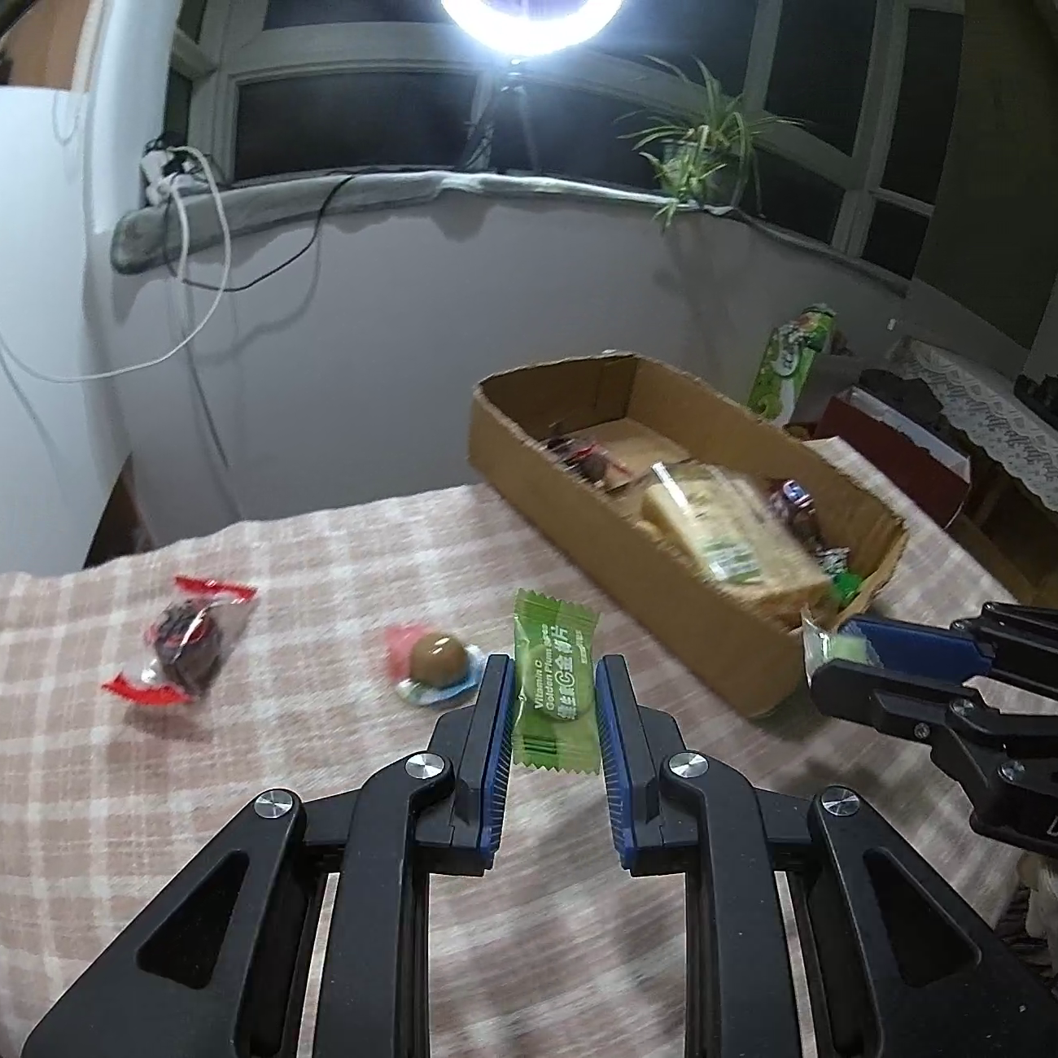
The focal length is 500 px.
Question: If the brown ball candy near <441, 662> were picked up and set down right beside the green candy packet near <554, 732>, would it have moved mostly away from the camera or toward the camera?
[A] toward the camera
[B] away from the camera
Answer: [A]

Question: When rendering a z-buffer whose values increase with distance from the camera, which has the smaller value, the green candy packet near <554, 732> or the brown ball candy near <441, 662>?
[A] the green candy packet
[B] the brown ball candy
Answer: [A]

